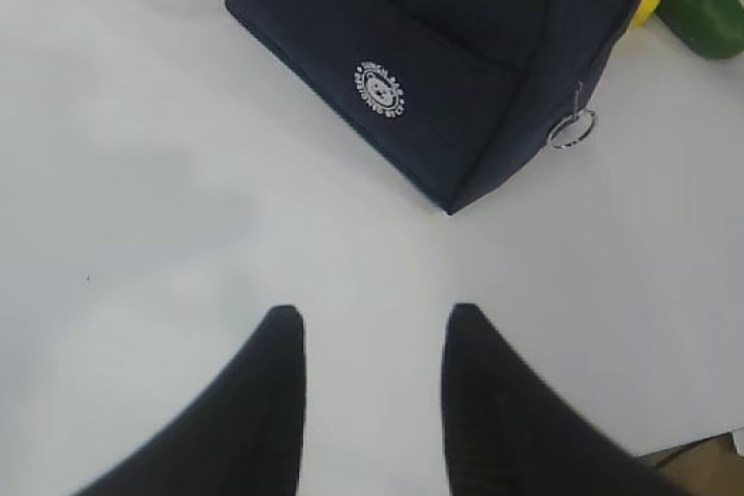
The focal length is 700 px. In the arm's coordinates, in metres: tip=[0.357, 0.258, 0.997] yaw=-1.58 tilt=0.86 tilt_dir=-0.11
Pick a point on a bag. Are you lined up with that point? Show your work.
Bag: at (459, 24)
Going straight down, the gripper lands at: (305, 483)
Offset right in the image ~ 0.050 m
Offset up in the image ~ 0.170 m
Image right, in the arm's axes = (cos(yaw), sin(yaw)) = (cos(-1.58), sin(-1.58)) = (-0.009, -1.000)
Image up, in the arm's axes = (-sin(yaw), cos(yaw)) = (1.000, -0.009)
Move = offset right * image right + offset up * image up = 0.050 * (-0.009, -1.000) + 0.170 * (1.000, -0.009) = (0.170, -0.052) m
Goal = tip + move = (0.357, 0.258) + (0.170, -0.052) = (0.527, 0.206) m
Distance to move = sqrt(0.170**2 + (-0.052)**2) = 0.178 m
Lined up (within 0.02 m)? 0.178 >= 0.02, so no
